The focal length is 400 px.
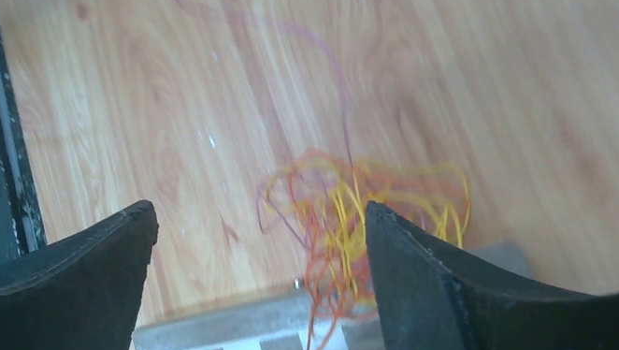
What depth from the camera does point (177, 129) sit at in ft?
1.09

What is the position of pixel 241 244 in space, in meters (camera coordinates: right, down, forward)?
(-0.054, 0.055, 0.315)

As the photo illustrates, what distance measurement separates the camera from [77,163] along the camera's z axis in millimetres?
368

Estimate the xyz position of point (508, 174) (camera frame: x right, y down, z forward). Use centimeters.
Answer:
(12.3, -0.1, 26.0)

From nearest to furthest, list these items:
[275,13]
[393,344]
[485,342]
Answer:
[485,342], [393,344], [275,13]

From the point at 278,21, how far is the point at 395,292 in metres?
0.25

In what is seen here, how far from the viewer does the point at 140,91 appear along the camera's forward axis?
1.133 ft

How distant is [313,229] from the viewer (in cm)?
29.7

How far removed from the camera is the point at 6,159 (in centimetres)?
40.1

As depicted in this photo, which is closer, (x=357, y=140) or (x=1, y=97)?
(x=357, y=140)

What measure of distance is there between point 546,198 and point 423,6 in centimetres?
14.6

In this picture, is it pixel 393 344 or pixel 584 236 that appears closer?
pixel 393 344

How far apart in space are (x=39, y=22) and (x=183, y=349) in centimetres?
35.4

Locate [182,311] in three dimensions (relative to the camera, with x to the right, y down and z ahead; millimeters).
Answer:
(-107, 114, 331)

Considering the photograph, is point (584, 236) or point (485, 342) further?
point (584, 236)

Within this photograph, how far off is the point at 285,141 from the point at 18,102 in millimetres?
307

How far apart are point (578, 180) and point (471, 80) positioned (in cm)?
8.5

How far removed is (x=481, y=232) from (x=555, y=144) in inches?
2.69

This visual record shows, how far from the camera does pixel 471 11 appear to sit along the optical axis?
266 millimetres

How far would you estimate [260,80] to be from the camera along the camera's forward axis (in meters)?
0.31

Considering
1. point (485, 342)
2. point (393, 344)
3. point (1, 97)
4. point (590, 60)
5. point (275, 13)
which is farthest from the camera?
point (1, 97)

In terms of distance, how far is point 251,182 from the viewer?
31.2 cm

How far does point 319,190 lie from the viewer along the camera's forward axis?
29.6 cm
